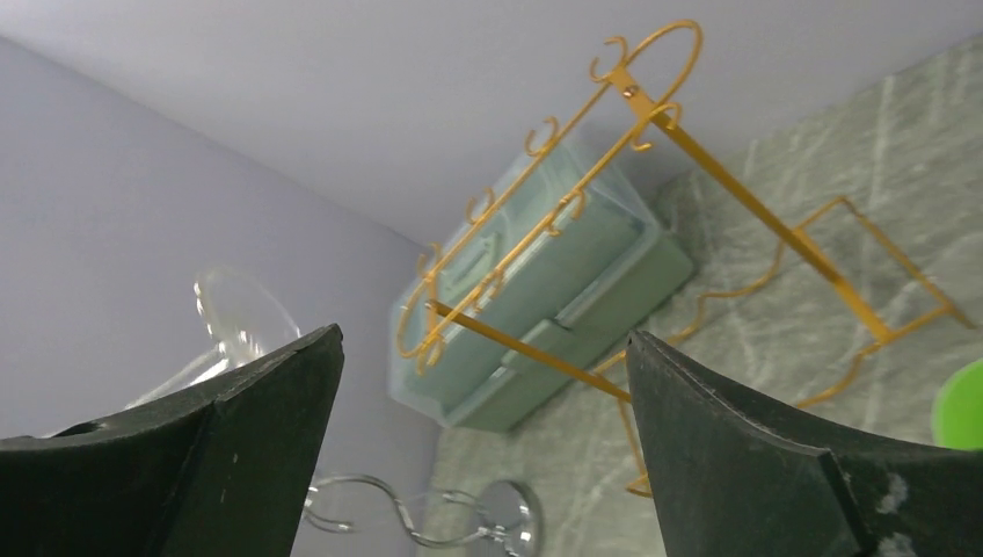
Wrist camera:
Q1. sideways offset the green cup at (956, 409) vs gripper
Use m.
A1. Right by 0.256 meters.

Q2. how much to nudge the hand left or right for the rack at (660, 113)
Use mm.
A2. Right by 102 millimeters.

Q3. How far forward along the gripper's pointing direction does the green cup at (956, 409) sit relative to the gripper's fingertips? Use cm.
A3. Approx. 3.9 centimeters.

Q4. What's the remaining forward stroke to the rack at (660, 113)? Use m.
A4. Approx. 0.189 meters.

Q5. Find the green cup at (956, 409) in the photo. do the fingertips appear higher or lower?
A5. Higher.

